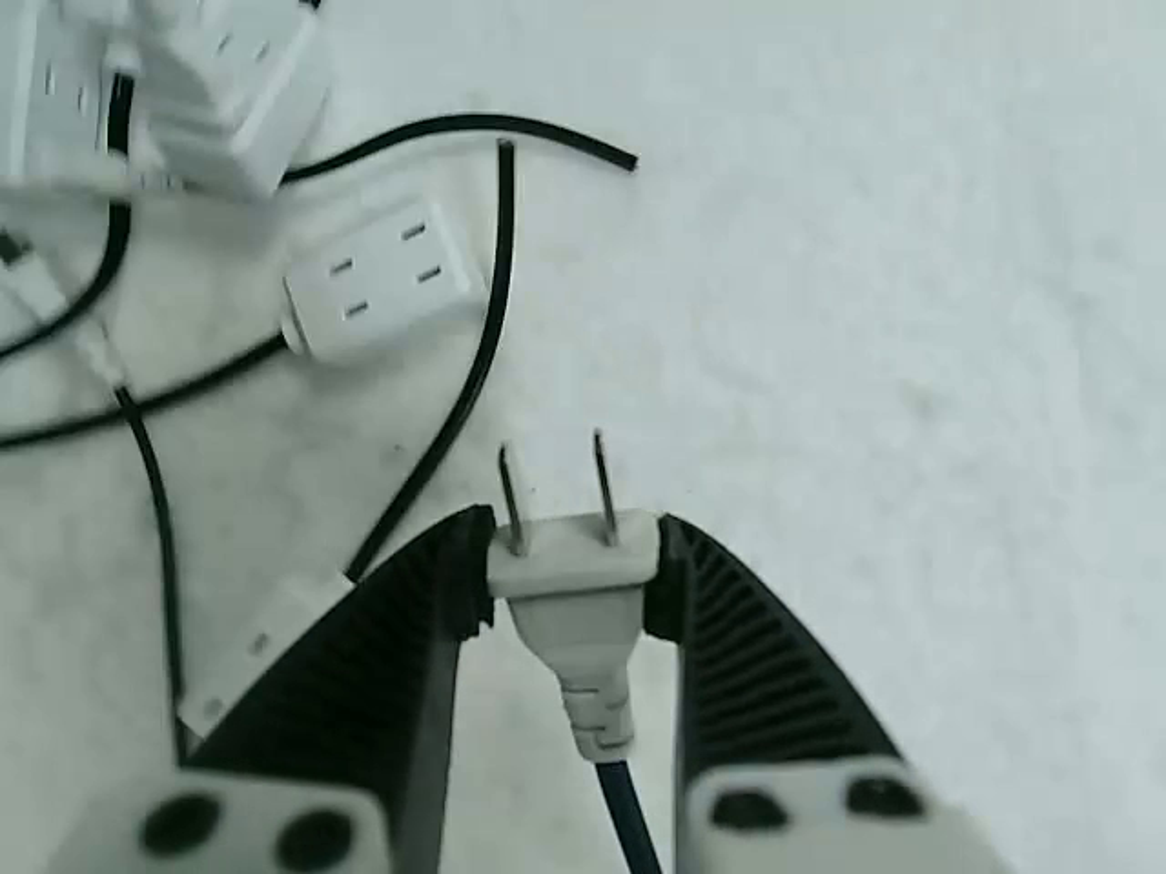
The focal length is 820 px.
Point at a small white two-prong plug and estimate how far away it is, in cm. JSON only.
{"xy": [569, 574], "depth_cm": 12.4}
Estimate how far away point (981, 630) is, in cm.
20.8
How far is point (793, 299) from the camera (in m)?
0.222
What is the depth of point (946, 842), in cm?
7.4
